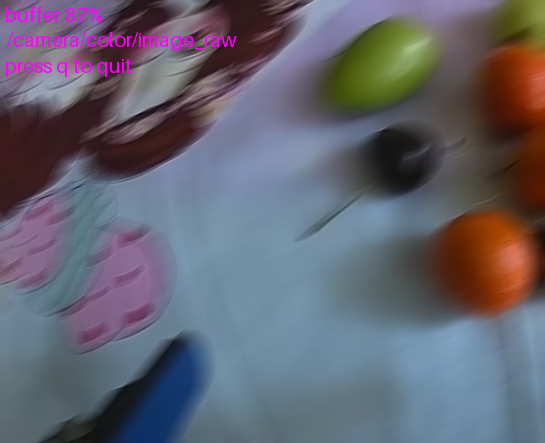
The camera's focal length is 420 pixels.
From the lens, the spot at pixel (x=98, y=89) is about 0.256 m away.
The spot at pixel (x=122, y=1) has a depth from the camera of 0.276 m.
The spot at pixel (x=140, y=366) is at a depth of 0.171 m.
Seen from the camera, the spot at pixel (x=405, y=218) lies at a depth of 0.155 m.
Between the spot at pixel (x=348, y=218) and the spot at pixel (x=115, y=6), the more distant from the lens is the spot at pixel (x=115, y=6).
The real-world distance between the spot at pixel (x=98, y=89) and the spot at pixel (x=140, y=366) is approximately 0.181 m.
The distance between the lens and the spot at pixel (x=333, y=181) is 0.171 m.
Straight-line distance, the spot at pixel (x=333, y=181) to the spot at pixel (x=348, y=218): 0.018 m.
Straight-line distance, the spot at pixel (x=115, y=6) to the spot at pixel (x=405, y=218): 0.271 m.
